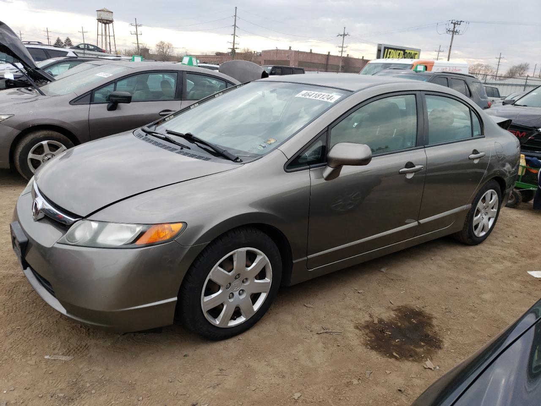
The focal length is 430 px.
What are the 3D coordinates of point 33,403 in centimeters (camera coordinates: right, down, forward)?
(-117, 99, 211)

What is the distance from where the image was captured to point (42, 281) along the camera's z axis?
2.42 metres

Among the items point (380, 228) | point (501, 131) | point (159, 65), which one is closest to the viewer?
point (380, 228)

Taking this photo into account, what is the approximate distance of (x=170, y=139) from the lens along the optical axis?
308cm

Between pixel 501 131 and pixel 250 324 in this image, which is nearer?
pixel 250 324

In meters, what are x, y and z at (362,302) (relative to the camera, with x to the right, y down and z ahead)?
(0.69, 0.75, 3.23)

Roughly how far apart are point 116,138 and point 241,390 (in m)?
2.08

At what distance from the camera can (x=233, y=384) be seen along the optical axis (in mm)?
2322

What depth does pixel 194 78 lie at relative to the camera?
6137 millimetres

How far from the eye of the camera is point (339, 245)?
10.0 feet

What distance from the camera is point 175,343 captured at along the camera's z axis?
2.61m

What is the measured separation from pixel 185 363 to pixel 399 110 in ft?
7.92

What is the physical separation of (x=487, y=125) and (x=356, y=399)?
3046 mm

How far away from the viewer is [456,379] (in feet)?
4.57

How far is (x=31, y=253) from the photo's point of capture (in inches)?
93.6

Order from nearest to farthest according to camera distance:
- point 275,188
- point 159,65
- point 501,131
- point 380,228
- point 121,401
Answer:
1. point 121,401
2. point 275,188
3. point 380,228
4. point 501,131
5. point 159,65

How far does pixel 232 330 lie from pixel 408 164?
181cm

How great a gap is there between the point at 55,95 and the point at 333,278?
13.9 feet

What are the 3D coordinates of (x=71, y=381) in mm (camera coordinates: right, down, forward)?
(-1056, 944, 2262)

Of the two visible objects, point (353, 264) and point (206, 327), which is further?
point (353, 264)

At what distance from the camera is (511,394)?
116 centimetres

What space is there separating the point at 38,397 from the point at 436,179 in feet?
10.2

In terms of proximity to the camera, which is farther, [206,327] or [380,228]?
[380,228]
